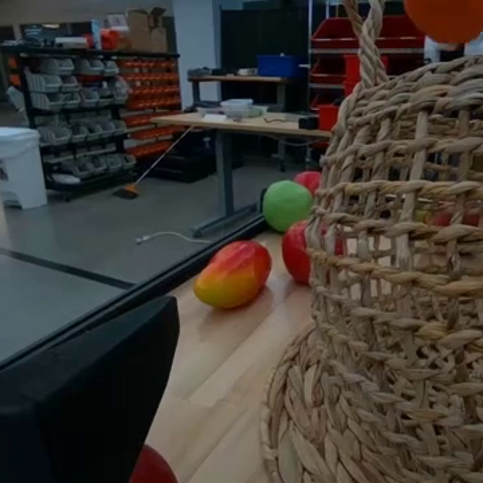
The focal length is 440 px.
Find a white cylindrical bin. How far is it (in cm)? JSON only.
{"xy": [10, 142], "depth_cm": 287.9}
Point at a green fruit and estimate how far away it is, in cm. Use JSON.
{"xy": [287, 201], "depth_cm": 63.0}
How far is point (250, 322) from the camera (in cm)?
43.4
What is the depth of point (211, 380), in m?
0.351
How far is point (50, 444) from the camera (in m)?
0.059
